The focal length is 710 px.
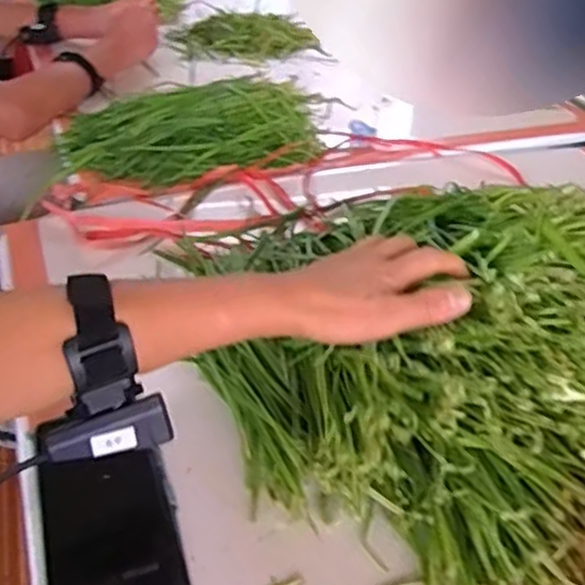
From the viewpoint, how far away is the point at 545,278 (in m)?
0.458

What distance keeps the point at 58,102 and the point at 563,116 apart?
0.742 meters

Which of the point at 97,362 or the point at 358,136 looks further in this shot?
the point at 358,136

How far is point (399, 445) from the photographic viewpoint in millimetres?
473

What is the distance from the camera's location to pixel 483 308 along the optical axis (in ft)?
1.507

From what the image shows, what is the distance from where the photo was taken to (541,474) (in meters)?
0.420

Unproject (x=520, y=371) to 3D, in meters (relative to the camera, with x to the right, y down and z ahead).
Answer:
(0.144, 0.048, 0.455)

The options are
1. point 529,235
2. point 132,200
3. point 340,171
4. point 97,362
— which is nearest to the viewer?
point 97,362

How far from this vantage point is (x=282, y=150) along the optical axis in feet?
2.818

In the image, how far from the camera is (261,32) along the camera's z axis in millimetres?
1262

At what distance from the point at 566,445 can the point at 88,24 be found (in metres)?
1.075

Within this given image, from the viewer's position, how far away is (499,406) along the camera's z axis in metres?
0.453

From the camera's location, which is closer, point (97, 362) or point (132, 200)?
point (97, 362)

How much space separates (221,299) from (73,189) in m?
0.440

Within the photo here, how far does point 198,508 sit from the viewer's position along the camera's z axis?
46.8cm

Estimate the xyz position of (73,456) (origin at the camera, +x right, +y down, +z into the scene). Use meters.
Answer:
(-0.124, 0.090, 0.405)

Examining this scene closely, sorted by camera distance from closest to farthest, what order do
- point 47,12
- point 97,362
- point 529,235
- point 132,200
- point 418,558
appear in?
point 97,362 < point 418,558 < point 529,235 < point 132,200 < point 47,12

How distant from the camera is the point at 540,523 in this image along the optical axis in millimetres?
426

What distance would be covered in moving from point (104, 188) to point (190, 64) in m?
0.467

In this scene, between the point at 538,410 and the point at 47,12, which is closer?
the point at 538,410

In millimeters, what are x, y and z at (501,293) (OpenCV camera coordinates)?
(129, -1, 442)

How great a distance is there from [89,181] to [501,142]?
22.03 inches

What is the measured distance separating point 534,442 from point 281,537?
164 millimetres
